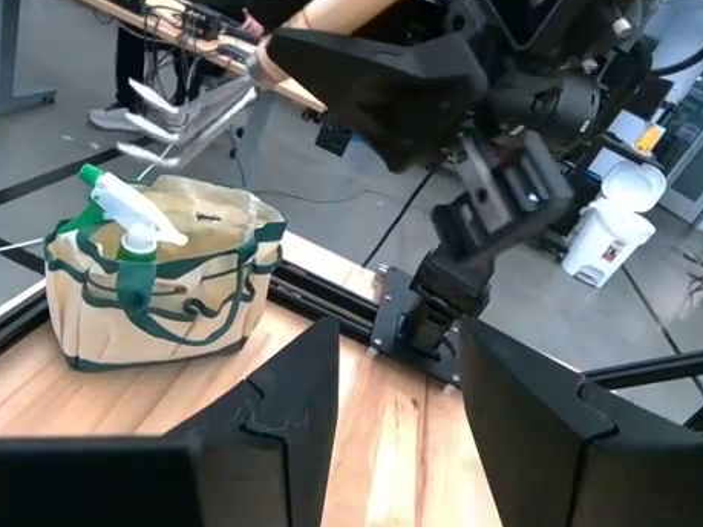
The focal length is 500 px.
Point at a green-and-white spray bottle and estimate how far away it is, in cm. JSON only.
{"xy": [126, 206], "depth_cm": 38.7}
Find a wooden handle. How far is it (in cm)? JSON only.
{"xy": [316, 17], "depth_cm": 18.3}
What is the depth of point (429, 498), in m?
0.47
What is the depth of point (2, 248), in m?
1.67
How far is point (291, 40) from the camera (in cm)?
17.5
